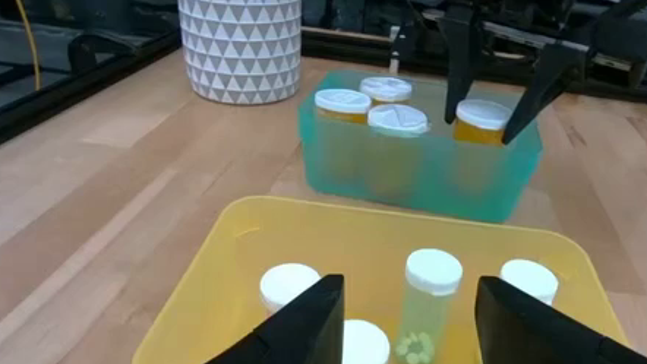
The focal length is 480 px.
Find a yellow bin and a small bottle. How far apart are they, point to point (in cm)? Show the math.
Yellow bin: at (353, 241), depth ≈ 26.5 cm
Small bottle: at (434, 269), depth ≈ 22.6 cm
Offset in the image plane ≈ 4.1 cm
Depth offset = 26.5 - 22.6 = 3.9 cm
Distance = √(offset in the image plane² + depth offset²) = √(4.1² + 3.9²) = 5.7 cm
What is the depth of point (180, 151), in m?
0.434
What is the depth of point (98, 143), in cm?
42.9
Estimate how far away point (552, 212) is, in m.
0.404
